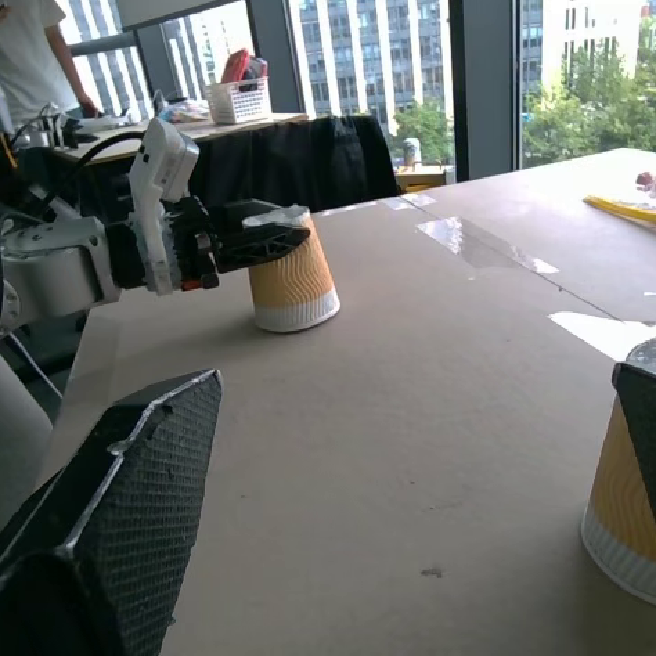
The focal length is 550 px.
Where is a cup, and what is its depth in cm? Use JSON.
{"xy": [292, 288], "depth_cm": 42.8}
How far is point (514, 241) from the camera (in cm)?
55.7
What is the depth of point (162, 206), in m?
0.375
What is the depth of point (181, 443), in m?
0.083
